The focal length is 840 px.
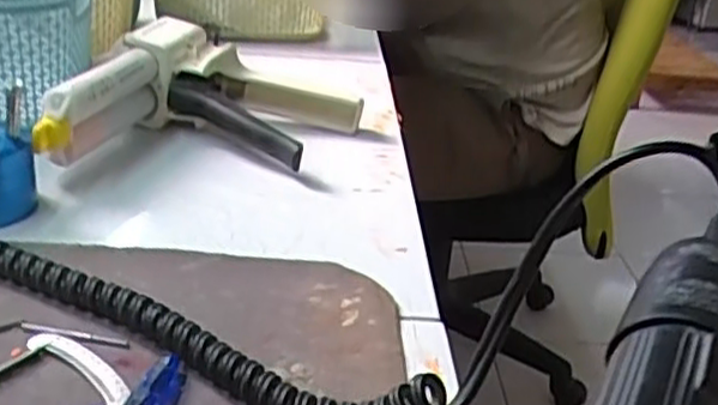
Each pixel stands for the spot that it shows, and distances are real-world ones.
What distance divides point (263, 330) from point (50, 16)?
0.25 meters

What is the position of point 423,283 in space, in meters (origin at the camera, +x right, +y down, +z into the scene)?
(0.030, 0.038, 0.391)

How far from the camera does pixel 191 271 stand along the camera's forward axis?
14.66 inches

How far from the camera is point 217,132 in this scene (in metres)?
0.51

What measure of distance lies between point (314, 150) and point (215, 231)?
0.13 meters

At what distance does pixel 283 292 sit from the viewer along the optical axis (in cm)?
36.8

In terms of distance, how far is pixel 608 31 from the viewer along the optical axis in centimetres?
127.8

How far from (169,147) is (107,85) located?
7.4 centimetres

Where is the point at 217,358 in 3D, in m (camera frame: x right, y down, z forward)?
(-0.052, 0.057, 0.302)

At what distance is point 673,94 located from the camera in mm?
2441

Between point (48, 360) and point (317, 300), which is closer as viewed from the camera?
point (48, 360)

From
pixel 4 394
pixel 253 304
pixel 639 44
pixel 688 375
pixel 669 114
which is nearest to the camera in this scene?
pixel 688 375

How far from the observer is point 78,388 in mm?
293

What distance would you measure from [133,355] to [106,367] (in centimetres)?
1.3

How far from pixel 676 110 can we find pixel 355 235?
7.252 feet

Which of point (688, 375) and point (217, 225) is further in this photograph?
point (217, 225)

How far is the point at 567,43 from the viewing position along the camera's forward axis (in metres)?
1.19

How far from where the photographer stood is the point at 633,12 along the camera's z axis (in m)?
1.19

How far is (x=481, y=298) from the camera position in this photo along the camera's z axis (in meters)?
1.66

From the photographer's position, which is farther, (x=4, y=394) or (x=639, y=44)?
(x=639, y=44)

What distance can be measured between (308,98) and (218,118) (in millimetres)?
65

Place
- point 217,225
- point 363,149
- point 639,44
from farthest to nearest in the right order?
point 639,44
point 363,149
point 217,225

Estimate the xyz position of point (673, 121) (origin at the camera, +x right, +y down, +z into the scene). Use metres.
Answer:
(0.870, -0.224, 2.393)
